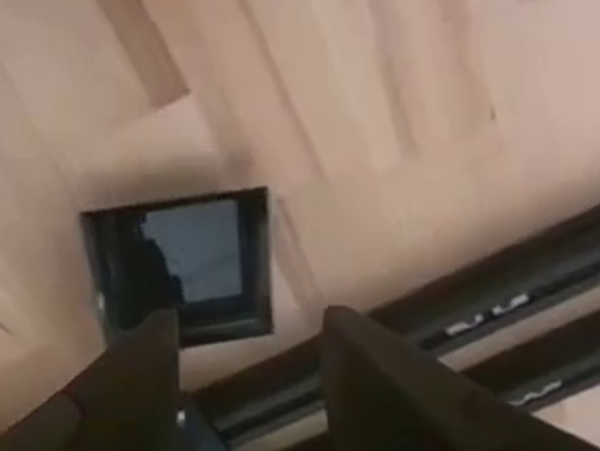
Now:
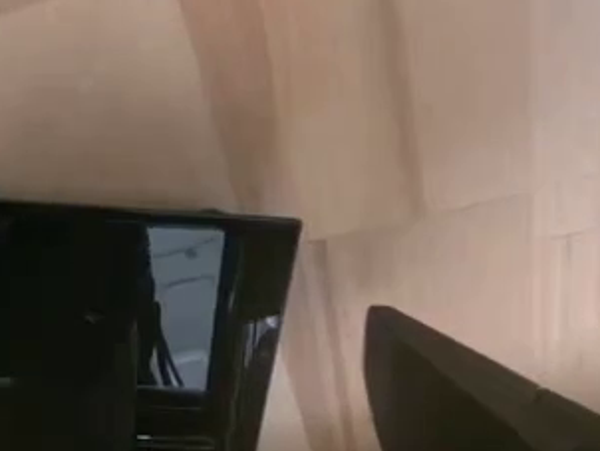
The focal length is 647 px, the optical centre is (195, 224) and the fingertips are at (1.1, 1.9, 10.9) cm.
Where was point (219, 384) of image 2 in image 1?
[248, 285]
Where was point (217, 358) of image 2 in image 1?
[244, 271]
